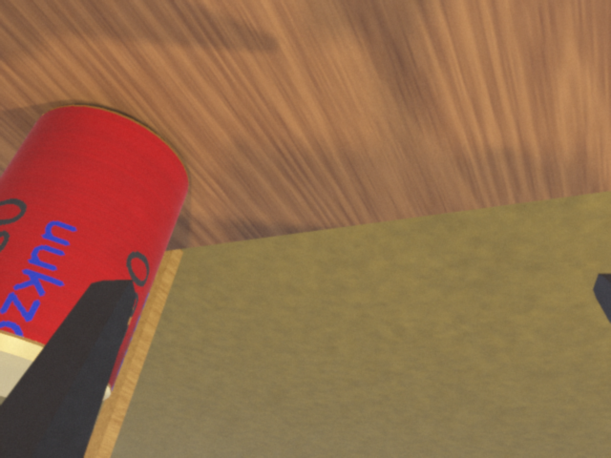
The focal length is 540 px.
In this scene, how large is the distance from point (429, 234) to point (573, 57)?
1.428 metres

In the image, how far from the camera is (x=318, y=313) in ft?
6.929

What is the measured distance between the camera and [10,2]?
19.7 centimetres

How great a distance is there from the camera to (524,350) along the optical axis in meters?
2.074

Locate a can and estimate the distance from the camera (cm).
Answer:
(80, 223), 19.9 cm

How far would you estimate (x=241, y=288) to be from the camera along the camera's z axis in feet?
6.733

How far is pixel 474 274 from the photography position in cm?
170.7

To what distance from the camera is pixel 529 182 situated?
8.94 inches

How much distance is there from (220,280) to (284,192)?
71.01 inches

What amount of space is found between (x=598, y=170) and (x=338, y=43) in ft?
0.381

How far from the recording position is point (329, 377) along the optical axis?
2.655 metres

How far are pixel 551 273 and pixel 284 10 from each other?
1.647m

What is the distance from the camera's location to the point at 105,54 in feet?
0.687

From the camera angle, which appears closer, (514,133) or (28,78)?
(514,133)

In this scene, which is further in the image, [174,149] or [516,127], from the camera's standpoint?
[174,149]

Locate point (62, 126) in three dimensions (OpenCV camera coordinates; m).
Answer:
(-0.100, -0.042, 0.221)

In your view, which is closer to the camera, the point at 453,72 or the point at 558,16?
the point at 558,16

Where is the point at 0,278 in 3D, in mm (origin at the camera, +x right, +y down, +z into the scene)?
(-101, 16, 180)
